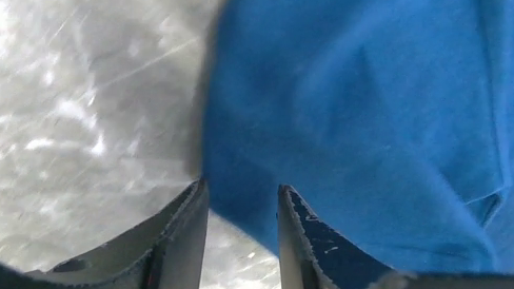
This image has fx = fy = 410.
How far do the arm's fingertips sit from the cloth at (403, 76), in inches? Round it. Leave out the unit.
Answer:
3
